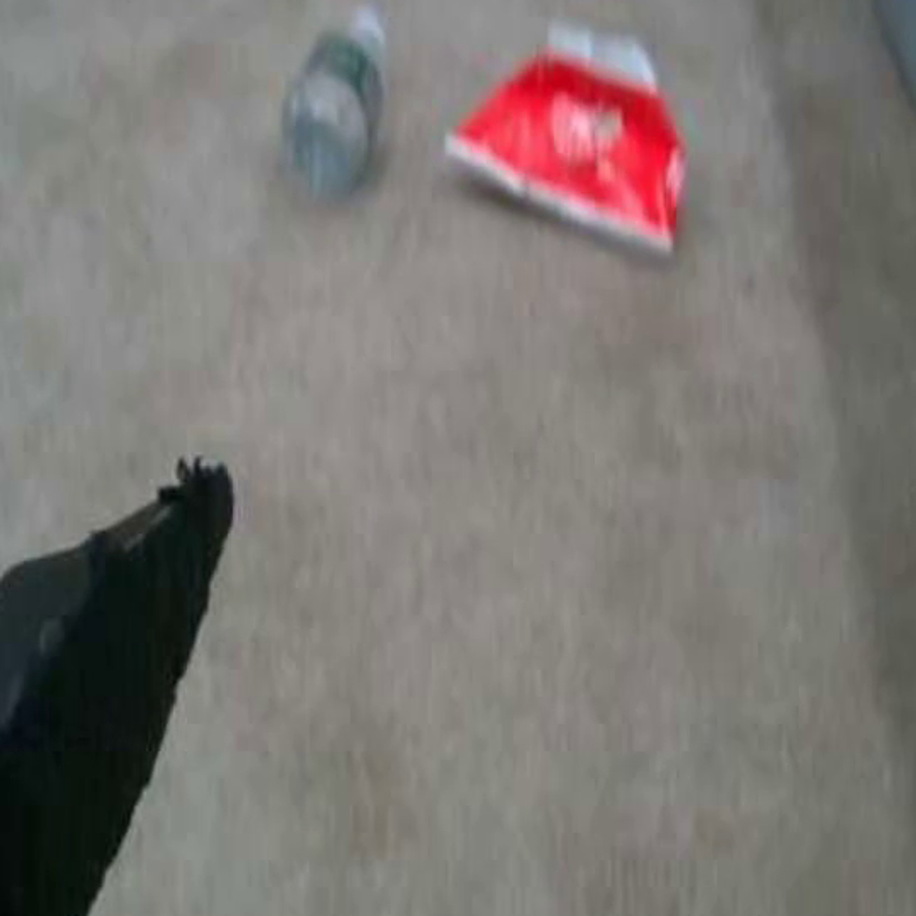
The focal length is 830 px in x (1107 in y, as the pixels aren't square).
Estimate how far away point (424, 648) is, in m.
0.372
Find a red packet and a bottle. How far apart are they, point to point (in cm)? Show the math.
Red packet: at (578, 138), depth ≈ 56.8 cm
Bottle: at (335, 99), depth ≈ 55.1 cm
Difference across the image ≈ 16.4 cm
Depth difference = 56.8 - 55.1 = 1.7 cm
Distance = √(difference across the image² + depth difference²) = √(16.4² + 1.7²) = 16.5 cm
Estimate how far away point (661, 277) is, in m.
0.551
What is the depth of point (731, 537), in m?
0.422
